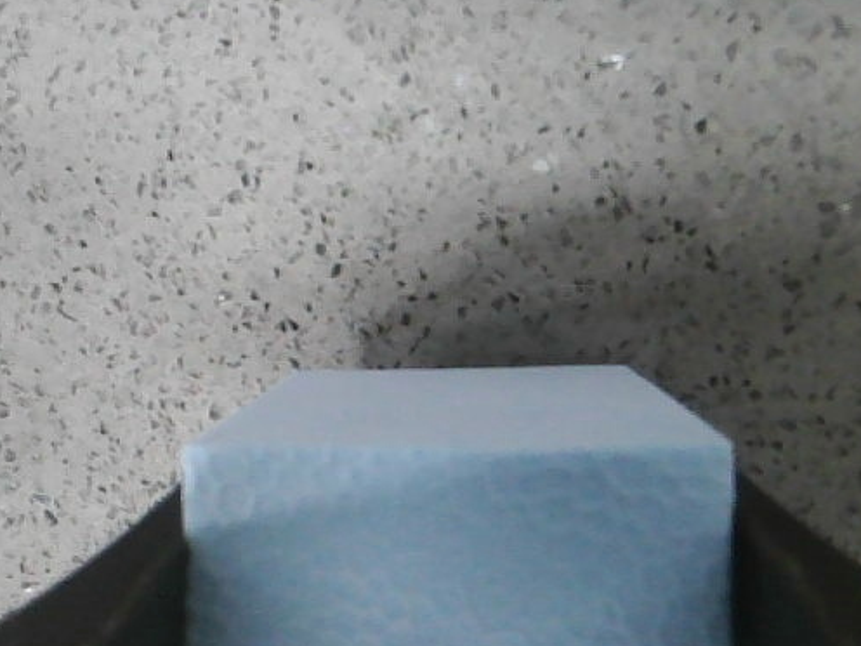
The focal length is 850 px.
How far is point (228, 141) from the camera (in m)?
0.170
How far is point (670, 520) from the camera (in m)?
0.087
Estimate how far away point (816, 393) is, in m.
0.150
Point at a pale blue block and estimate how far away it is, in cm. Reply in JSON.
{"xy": [500, 539], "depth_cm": 8.5}
